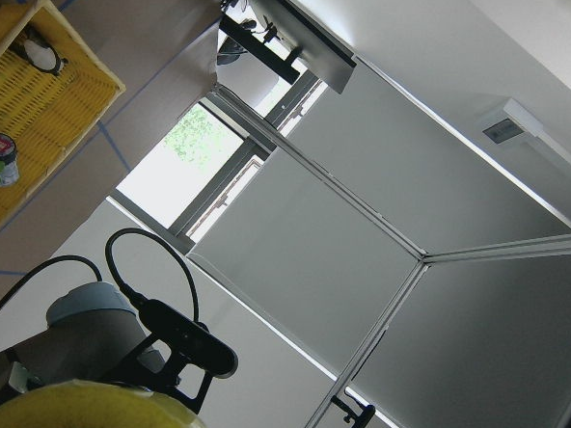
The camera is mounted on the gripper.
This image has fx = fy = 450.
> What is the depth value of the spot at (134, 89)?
0.99 metres
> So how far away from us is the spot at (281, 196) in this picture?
2.85 metres
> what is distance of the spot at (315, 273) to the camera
2.81 metres
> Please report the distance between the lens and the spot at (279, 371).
2.68 metres
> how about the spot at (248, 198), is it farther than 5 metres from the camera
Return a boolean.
false
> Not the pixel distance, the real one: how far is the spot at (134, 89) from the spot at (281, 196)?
1.90 metres
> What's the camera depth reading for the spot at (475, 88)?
2.64 metres
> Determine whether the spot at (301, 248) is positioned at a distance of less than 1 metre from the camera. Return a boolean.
false
